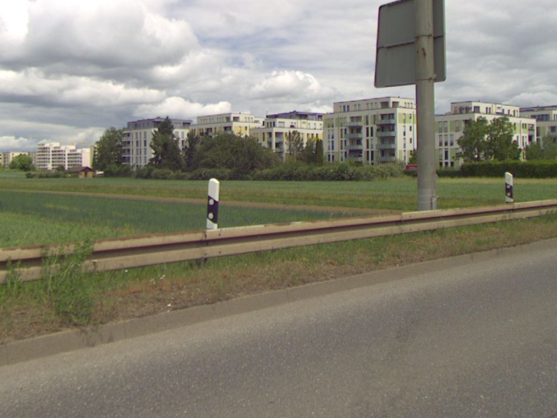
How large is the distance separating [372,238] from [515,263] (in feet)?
6.73

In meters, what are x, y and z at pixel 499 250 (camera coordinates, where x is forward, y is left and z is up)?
(10.06, -3.29, -0.56)

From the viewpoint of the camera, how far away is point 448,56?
1068 cm

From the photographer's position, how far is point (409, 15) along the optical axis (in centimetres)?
1123

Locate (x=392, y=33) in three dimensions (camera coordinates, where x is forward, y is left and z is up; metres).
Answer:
(11.52, -2.07, 3.09)

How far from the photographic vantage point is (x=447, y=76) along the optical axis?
35.2 feet

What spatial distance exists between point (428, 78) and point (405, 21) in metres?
1.39

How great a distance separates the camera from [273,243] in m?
7.67

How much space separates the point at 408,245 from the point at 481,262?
1227mm

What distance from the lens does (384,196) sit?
53.6 metres

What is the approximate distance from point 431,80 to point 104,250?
11294mm

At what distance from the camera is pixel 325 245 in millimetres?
8292

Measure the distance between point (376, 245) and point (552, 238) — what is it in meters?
4.61

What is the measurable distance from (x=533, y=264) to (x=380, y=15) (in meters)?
5.10

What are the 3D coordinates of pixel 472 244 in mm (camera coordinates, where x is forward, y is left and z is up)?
(9534, -2747, -460)

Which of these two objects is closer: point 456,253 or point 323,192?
point 456,253

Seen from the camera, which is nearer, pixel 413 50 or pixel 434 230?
pixel 434 230

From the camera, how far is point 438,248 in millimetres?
8959

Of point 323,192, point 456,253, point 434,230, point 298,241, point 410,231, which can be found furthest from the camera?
point 323,192

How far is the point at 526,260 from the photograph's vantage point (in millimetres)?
9616

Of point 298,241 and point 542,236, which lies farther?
point 542,236

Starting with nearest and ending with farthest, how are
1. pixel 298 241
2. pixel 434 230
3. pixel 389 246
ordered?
pixel 298 241 → pixel 389 246 → pixel 434 230

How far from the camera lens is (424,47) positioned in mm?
10488
